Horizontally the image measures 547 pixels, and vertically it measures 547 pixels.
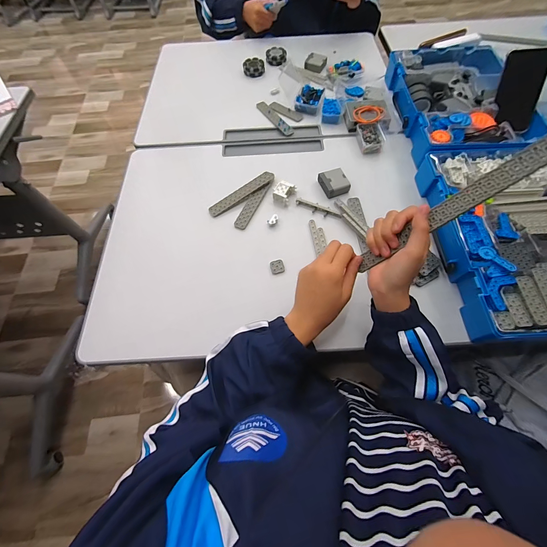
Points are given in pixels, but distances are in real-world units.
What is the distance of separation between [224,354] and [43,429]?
2.727 feet

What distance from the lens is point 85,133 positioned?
1.554 meters

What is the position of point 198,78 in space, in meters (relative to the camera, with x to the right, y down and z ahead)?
(-0.218, -0.573, 0.780)

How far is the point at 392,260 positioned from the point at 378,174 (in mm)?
343

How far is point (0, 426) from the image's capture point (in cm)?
98.0

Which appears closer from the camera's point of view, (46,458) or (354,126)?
(354,126)

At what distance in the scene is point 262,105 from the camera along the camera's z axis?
710mm

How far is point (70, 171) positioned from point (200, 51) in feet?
3.434

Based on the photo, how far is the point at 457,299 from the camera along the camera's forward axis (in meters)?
0.491

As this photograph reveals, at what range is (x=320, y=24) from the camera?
3.035ft

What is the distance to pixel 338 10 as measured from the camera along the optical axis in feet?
2.959

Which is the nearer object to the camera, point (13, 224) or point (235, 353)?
point (235, 353)

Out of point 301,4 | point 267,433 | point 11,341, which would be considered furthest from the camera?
point 11,341

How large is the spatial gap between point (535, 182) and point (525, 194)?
0.031m

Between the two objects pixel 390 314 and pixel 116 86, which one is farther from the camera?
pixel 116 86

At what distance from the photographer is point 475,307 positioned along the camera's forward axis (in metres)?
0.433

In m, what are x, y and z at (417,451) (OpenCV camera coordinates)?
(0.126, 0.154, 0.255)

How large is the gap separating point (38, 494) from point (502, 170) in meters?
1.411

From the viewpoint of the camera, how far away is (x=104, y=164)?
1533 mm

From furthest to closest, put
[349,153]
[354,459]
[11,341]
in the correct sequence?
1. [11,341]
2. [349,153]
3. [354,459]

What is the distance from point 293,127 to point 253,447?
668 mm

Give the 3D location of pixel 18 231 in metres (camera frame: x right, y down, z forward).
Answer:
(-0.919, -0.157, 1.020)

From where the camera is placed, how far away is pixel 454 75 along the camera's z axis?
0.629m
